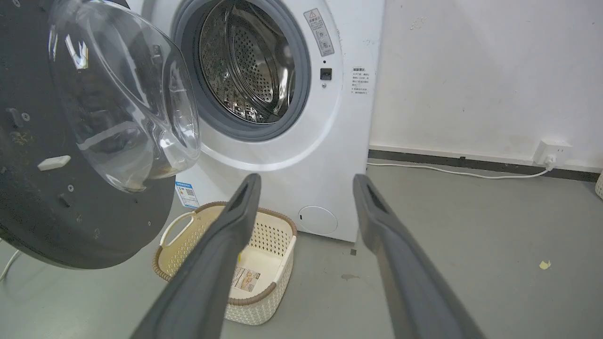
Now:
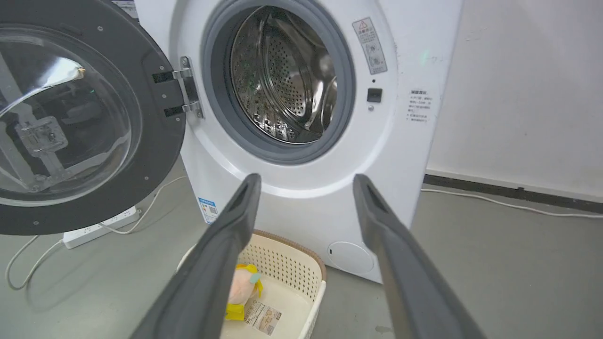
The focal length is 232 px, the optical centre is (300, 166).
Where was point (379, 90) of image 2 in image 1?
[329, 69]
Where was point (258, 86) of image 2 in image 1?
[226, 74]
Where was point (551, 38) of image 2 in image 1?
[478, 26]
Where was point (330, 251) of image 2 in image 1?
[300, 217]
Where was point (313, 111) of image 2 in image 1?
[281, 97]
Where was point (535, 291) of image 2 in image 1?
[472, 237]
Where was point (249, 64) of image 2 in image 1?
[216, 52]
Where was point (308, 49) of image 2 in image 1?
[272, 38]
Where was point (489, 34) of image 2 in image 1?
[428, 24]
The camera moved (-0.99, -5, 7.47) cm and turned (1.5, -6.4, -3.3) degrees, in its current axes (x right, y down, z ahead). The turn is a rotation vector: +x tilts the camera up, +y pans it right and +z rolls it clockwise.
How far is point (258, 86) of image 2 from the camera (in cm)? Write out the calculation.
Same point in image 1: (226, 74)
Lens distortion: small
Corrected for the turn = (226, 74) rotated by (-1.5, 6.4, 3.3) degrees = (259, 80)
Shift in y = 80 - 86 = -6 px, too small to triangulate
Depth: about 66.9 cm
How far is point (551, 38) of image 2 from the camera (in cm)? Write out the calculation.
Same point in image 1: (478, 26)
Lens distortion: too large to triangulate
Depth: about 59.8 cm
